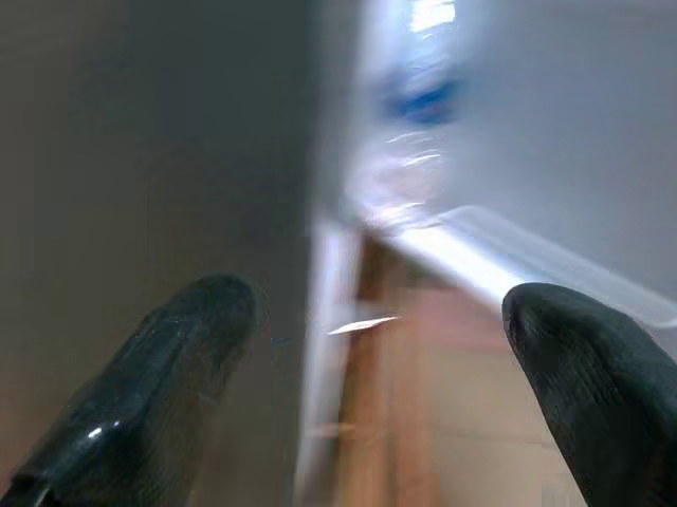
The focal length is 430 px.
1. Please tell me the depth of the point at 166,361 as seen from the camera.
The depth is 6.5 centimetres.
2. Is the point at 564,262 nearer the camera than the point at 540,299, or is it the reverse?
That would be the point at 540,299.
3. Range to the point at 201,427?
7.5 centimetres from the camera.
